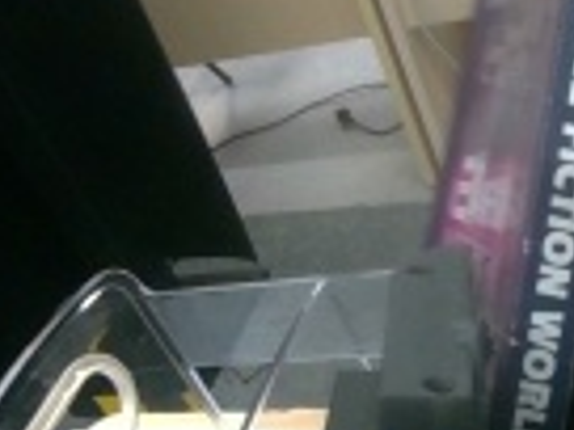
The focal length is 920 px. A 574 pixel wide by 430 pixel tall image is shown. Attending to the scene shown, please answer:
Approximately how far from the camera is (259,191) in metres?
2.049

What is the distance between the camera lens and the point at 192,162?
144.5 cm

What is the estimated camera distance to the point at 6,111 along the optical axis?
144.4cm

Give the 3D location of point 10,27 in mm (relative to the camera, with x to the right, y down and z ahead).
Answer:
(-373, -258, 1359)

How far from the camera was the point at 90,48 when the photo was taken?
1.357m

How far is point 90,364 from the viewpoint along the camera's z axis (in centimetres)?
33.8

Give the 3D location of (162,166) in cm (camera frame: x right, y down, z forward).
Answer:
(-18.3, -7.3, 146.3)

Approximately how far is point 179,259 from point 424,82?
0.558m

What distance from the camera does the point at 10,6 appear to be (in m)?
1.340

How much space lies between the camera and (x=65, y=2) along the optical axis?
1.319 meters

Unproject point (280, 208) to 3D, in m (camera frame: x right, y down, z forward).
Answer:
(-0.005, -0.012, 1.963)

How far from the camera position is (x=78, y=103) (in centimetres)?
141.7

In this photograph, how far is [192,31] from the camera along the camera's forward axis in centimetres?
181.1

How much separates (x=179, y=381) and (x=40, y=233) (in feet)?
4.194
